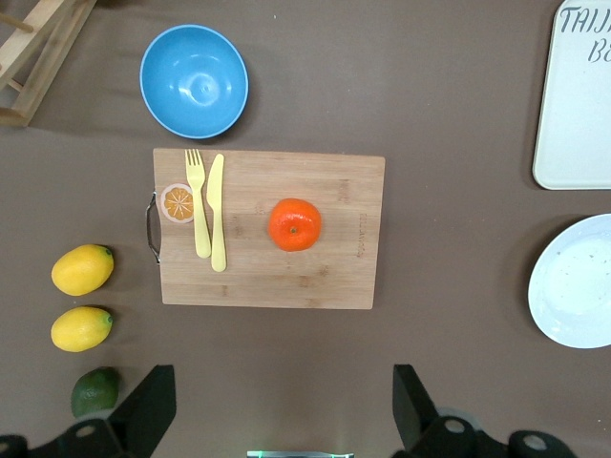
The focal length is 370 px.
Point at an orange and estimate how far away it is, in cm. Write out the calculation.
Pixel: (296, 221)
Edge pixels: (268, 225), (321, 225)
Size in the image = 321 − 268 = 53 px
Physical size ≈ 7.1 cm
Depth = focal length × physical size ÷ size in the image = 370 × 7.1 ÷ 53 = 49.6 cm
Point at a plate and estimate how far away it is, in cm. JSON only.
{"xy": [569, 288], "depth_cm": 60.0}
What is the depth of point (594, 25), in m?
0.51
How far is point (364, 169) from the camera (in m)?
0.53
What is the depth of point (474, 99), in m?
0.53
